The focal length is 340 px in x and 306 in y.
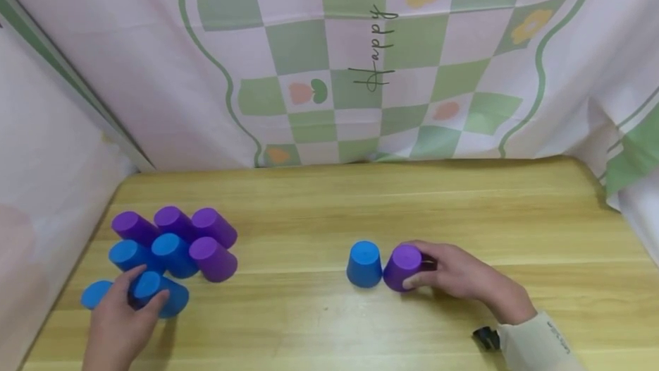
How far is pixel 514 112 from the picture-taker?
0.570 metres

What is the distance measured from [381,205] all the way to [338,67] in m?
0.300

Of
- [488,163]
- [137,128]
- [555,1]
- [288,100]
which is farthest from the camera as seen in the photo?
[488,163]

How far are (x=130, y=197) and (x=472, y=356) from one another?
70.9cm

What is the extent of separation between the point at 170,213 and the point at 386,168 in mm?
437

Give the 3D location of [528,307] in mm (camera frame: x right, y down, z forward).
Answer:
(251, 170, 424)

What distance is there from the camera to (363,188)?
69.5 centimetres

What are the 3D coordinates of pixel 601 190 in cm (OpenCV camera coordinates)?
(54.0, 1.2, 65.3)

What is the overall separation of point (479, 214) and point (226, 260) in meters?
0.464

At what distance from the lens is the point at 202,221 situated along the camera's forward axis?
0.578m

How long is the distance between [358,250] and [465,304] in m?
0.197

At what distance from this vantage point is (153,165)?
2.473 feet

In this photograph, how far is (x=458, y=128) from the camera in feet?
2.081

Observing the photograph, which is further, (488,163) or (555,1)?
(488,163)

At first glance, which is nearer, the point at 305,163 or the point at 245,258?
the point at 245,258

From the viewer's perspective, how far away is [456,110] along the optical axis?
614mm

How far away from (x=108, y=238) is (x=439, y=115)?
2.243 ft

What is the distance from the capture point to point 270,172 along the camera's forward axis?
0.753m

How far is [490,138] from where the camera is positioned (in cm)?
61.9

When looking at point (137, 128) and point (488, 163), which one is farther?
point (488, 163)

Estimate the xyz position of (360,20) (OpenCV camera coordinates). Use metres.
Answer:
(0.043, -0.250, 0.449)

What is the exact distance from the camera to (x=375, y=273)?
530mm

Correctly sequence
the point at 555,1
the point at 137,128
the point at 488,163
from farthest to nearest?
the point at 488,163
the point at 137,128
the point at 555,1
